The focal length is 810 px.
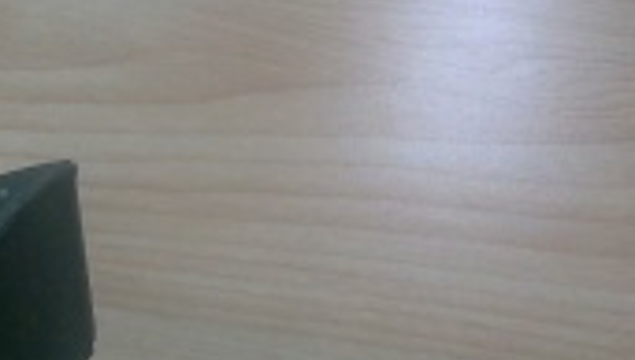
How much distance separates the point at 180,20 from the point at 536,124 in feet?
0.339

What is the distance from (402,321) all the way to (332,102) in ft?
0.231

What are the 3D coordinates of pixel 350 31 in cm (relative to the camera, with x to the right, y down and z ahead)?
(1.0, -4.3, 23.3)

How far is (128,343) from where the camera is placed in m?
0.152

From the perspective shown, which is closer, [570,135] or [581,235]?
[581,235]

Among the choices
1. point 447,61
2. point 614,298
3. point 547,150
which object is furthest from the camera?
point 447,61

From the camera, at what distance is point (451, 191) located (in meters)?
0.186

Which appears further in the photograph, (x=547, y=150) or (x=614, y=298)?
(x=547, y=150)

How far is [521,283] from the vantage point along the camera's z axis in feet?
0.546

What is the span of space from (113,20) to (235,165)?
0.227 feet

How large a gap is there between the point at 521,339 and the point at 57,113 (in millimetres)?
119

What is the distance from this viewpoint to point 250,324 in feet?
0.513

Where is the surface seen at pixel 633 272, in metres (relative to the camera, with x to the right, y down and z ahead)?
(0.069, 0.020, 0.170)

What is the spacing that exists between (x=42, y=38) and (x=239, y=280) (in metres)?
0.098

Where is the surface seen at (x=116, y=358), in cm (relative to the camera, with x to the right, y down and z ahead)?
(-3.5, 3.1, 15.0)

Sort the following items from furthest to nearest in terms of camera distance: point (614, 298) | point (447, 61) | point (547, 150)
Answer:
1. point (447, 61)
2. point (547, 150)
3. point (614, 298)

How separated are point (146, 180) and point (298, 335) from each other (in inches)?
2.09

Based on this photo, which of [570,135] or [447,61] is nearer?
[570,135]

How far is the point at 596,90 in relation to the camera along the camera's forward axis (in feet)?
0.719

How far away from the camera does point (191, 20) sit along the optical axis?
23.1 centimetres

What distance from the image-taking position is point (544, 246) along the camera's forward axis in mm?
175

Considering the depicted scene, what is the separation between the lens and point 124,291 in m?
0.160

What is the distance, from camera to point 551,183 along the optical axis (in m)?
0.190
